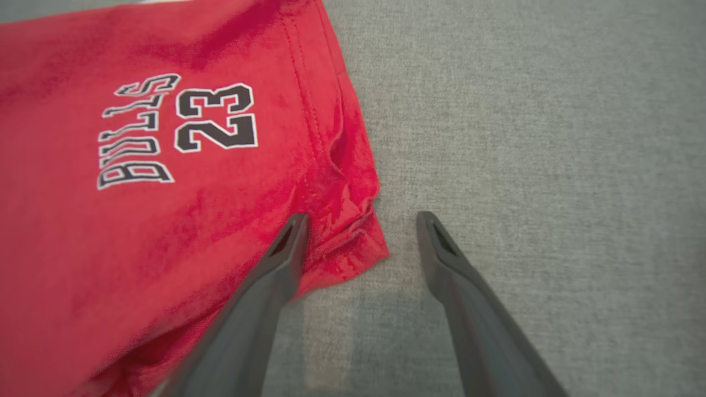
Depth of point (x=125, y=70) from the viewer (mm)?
Around 120 mm.
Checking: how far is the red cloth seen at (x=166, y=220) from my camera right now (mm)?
Around 93 mm.
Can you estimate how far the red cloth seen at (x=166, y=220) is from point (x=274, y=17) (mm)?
Around 108 mm.
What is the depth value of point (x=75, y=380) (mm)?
Around 76 mm.
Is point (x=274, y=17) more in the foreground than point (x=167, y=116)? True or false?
False.
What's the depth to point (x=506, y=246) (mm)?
Around 98 mm.
